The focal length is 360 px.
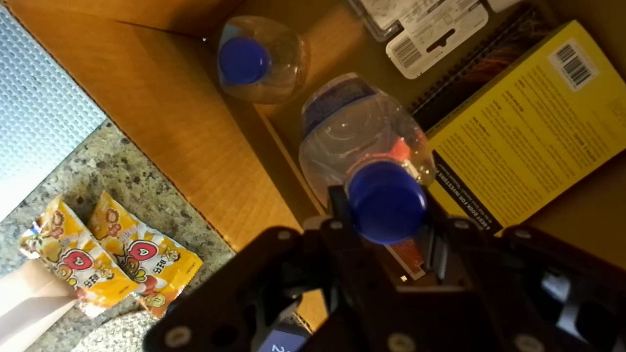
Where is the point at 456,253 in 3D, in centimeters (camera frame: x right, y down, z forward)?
(4.3, 2.4, 11.0)

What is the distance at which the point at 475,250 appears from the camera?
4.16 inches

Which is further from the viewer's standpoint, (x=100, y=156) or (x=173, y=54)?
(x=100, y=156)

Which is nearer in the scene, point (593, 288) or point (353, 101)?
point (593, 288)

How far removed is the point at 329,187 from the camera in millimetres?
168

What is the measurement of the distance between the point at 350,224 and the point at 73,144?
34.1 cm

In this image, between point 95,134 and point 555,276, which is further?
point 95,134

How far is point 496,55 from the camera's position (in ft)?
1.236

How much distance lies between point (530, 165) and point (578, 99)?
3.01 inches

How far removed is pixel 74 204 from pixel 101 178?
42 millimetres

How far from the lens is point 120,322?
0.376 meters

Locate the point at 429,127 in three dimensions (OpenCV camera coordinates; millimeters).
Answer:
(127, -55, 399)

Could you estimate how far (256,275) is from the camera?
0.100 m

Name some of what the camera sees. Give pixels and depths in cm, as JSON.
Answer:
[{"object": "bottle", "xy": [342, 132], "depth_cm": 18.2}]

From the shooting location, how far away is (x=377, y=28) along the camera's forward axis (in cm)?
36.3

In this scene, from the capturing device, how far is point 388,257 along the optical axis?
0.444m

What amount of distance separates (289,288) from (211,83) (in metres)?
0.253

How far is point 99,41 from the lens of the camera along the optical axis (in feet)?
0.664
